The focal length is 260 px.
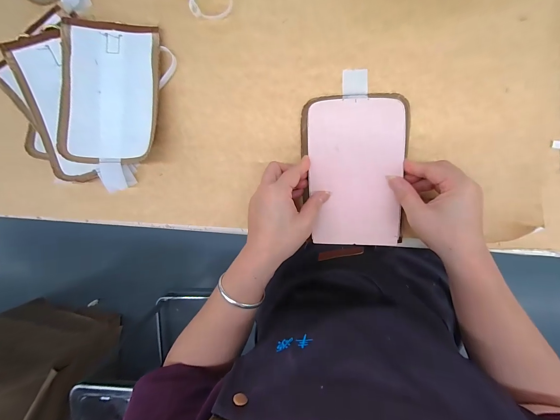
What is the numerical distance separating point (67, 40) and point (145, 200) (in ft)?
0.74

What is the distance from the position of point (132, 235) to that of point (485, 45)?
57.74 inches

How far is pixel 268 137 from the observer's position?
1.127 ft

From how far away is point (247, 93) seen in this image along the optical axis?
0.34m

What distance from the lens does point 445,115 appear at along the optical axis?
31.5 centimetres

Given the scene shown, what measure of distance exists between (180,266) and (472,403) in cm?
145.8

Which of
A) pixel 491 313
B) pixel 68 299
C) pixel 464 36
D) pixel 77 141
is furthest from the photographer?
pixel 68 299

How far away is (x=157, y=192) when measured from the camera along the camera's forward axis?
0.36m

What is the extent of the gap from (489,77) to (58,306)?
152.4 centimetres

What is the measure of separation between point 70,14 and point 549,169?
63.4 cm

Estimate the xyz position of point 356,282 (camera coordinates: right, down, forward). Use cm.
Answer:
(10.9, 10.4, 36.5)

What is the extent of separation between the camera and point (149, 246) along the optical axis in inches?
54.34

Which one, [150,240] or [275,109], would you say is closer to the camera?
[275,109]

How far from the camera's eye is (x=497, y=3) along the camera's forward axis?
29.9cm

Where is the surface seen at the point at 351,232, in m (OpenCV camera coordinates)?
(0.088, 0.028, 0.315)

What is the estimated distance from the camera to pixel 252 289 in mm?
279

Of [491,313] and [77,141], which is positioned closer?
[491,313]

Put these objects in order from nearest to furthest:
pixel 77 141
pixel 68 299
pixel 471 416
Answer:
pixel 471 416 < pixel 77 141 < pixel 68 299

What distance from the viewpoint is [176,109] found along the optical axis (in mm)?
349

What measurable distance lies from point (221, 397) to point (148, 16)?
451 millimetres

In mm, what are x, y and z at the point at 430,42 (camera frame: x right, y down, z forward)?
(182, -203, 312)

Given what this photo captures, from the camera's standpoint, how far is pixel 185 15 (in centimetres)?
34.2

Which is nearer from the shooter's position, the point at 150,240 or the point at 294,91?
the point at 294,91
